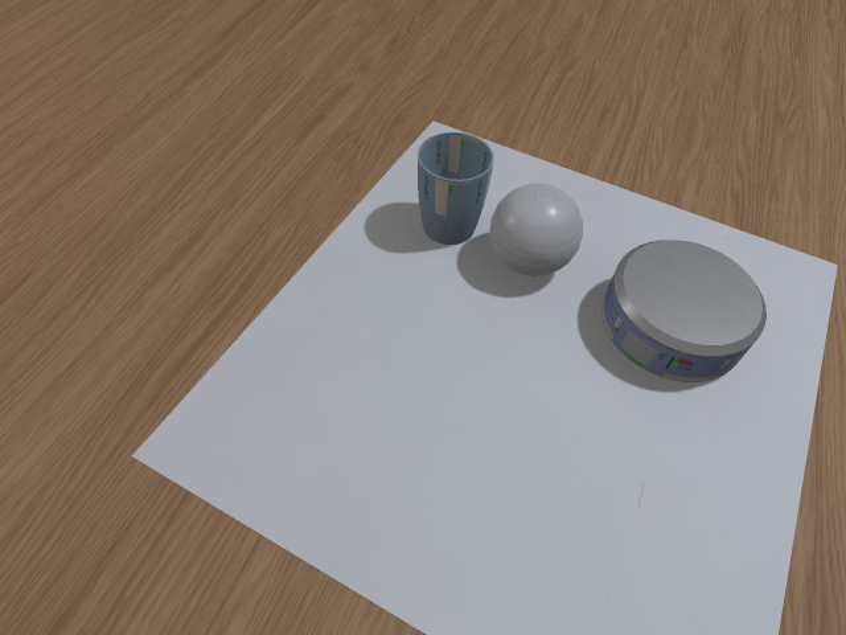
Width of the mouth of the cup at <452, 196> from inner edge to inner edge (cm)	4
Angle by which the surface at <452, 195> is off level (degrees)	88
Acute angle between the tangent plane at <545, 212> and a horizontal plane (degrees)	24
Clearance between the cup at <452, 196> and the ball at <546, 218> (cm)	1
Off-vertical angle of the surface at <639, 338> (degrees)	1
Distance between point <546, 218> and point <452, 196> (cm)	6
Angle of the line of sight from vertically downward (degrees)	37
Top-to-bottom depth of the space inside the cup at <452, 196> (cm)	6
